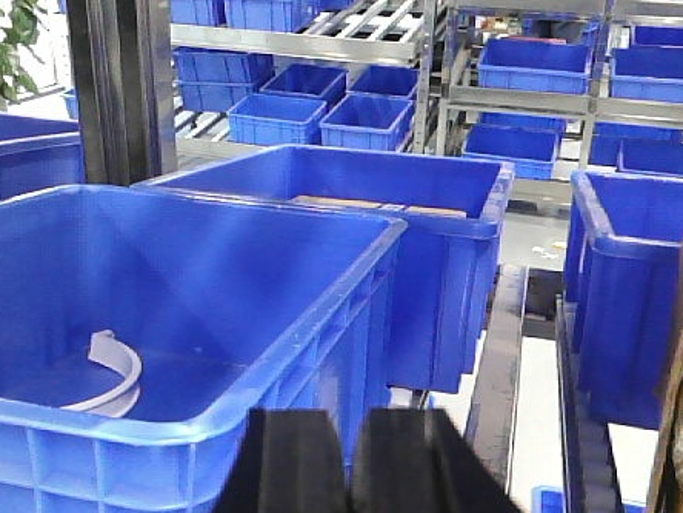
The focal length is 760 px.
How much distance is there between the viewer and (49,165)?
0.979 meters

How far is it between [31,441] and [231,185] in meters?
0.669

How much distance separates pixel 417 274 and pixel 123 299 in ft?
0.885

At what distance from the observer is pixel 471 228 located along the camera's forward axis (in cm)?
65.1

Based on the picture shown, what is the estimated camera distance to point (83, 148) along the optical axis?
970 millimetres

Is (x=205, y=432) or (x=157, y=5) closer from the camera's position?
(x=205, y=432)

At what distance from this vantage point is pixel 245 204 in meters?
0.658

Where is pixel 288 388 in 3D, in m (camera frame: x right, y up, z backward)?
(-0.024, -0.063, -0.363)

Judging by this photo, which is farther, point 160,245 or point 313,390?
point 160,245

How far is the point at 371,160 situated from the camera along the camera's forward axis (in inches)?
40.88

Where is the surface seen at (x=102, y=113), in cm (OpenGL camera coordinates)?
(-29.3, 17.7, -95.0)

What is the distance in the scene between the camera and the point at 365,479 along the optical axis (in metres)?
0.095

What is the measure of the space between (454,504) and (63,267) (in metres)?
0.641

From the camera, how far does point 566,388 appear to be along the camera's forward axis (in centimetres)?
76.1

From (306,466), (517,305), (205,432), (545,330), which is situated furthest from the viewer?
(545,330)

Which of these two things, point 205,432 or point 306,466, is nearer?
point 306,466

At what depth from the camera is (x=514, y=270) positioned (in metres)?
1.060

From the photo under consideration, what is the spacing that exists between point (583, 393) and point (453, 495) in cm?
68.2

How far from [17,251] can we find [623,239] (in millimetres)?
491

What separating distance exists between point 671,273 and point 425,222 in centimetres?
20.6

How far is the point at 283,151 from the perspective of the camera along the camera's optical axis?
1064mm

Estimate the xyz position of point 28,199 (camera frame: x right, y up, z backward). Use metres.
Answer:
(-0.253, 0.046, -0.625)

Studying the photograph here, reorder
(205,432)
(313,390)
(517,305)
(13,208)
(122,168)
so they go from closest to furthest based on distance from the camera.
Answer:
(205,432), (313,390), (13,208), (517,305), (122,168)
